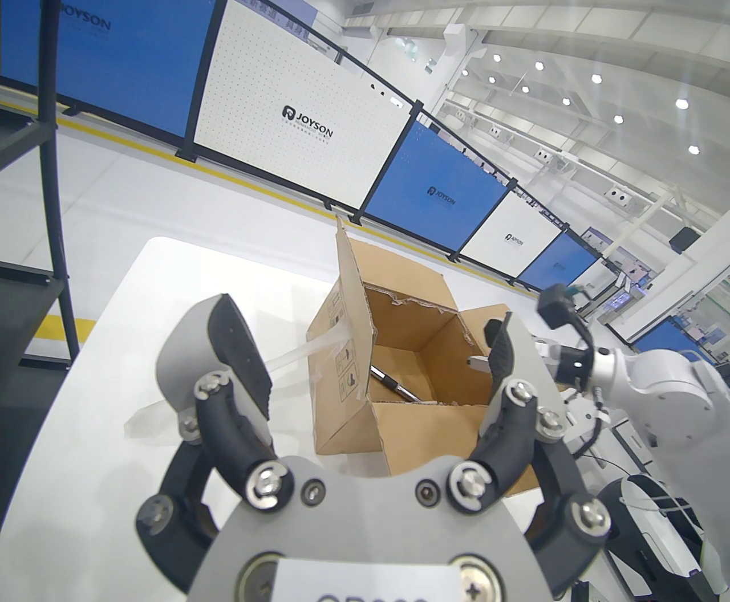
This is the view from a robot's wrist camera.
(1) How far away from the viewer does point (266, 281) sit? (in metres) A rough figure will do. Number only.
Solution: 0.6
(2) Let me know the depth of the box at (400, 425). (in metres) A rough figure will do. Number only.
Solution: 0.3
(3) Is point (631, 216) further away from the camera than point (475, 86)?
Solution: No
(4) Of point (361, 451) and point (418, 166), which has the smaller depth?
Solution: point (361, 451)
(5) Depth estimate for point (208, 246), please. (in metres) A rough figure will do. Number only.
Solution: 1.5
